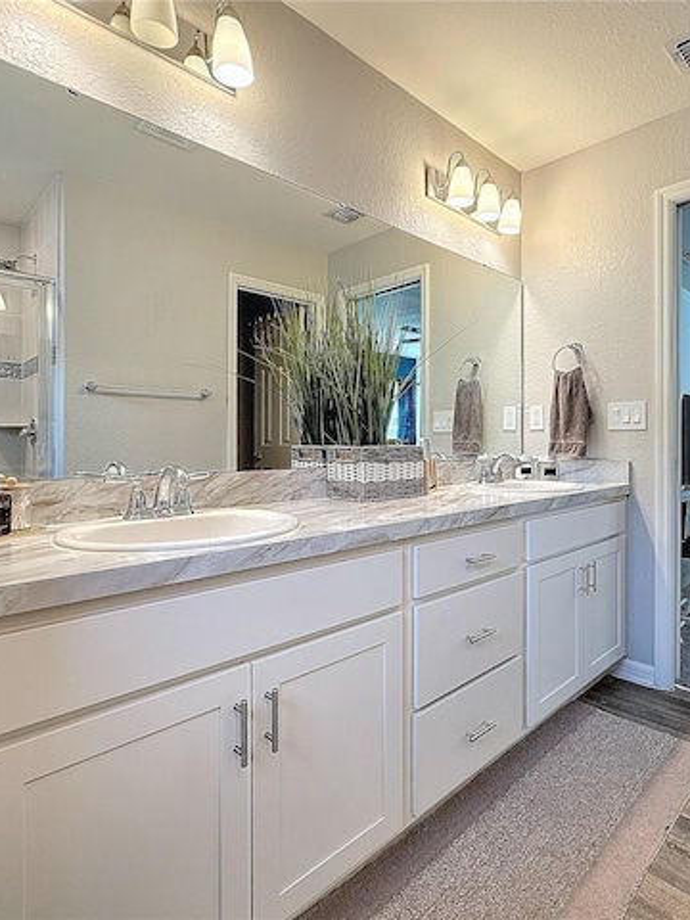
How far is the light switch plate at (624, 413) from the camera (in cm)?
220.3
